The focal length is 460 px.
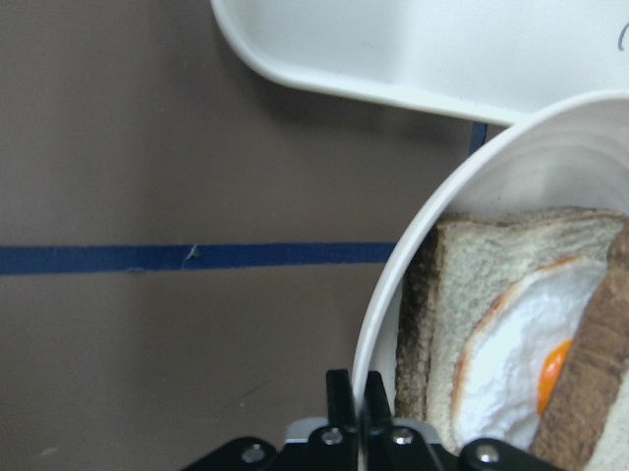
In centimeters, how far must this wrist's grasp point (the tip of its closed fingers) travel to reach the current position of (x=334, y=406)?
3.0

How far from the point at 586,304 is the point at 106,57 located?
0.20 m

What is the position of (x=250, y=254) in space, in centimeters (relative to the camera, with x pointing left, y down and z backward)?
(2.8, 0.7, -19.0)

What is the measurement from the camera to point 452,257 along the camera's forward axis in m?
0.16

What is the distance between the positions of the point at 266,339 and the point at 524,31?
0.20 m

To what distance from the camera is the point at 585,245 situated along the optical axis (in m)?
0.18

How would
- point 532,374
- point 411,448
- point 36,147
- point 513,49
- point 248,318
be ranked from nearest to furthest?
point 411,448, point 36,147, point 532,374, point 248,318, point 513,49

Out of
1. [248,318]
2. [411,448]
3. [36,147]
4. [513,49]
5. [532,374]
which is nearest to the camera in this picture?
[411,448]

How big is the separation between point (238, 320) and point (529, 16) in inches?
8.02

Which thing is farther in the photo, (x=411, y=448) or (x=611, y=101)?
(x=611, y=101)

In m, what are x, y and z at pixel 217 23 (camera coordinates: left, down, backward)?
(0.036, -0.078, -0.166)

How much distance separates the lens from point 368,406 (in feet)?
0.43

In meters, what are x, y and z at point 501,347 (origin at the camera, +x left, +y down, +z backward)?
(-0.068, 0.041, -0.169)

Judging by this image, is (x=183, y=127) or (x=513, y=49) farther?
(x=513, y=49)

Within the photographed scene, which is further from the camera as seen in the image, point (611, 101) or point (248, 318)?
point (248, 318)

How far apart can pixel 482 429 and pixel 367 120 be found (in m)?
0.13

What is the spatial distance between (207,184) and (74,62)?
6.0 cm

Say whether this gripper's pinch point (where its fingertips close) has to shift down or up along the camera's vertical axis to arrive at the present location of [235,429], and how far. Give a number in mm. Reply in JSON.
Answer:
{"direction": "down", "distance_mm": 29}

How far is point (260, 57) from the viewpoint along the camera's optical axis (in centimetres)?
16.8

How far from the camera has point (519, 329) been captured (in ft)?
0.56

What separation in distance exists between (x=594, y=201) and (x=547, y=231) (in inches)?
1.36

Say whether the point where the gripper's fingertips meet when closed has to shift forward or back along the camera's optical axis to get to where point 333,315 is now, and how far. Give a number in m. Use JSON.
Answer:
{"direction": "forward", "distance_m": 0.055}

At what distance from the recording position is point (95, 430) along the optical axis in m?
0.18

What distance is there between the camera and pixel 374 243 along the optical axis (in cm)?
21.7

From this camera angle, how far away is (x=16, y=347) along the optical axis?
0.524 ft

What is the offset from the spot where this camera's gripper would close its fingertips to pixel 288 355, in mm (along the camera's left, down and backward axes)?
(26, -3, -49)

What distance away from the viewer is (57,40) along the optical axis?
0.479ft
